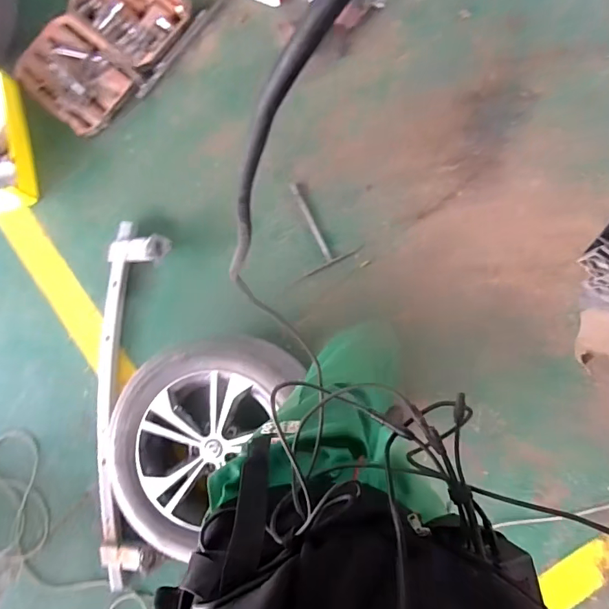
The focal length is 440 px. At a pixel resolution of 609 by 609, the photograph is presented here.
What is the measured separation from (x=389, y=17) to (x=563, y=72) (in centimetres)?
55.3

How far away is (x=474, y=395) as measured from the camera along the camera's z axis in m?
1.291

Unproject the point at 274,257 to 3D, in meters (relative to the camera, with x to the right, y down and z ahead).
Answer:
(-0.090, -0.144, 1.367)

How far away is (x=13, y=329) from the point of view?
4.769 feet

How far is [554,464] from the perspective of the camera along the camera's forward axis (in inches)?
49.31

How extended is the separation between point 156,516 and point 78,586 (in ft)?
1.467

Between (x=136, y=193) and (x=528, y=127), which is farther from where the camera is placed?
(x=136, y=193)

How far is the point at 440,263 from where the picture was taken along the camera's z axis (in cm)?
135.1

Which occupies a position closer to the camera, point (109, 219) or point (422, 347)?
point (422, 347)

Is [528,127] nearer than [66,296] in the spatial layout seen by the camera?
Yes

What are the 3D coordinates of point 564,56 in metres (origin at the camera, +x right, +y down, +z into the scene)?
(0.768, -0.730, 1.301)

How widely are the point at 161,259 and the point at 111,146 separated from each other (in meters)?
0.426

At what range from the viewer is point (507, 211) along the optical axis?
133.9 cm

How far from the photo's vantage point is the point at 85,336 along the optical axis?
4.761 ft

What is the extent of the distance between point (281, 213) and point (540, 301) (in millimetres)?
847

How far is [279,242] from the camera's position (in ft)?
4.481

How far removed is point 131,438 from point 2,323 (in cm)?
65.2

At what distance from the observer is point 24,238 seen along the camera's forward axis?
149.0 centimetres

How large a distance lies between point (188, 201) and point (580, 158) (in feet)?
4.012

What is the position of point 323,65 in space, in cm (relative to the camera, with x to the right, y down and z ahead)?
(6.5, -76.5, 143.7)

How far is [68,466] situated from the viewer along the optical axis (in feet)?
4.513
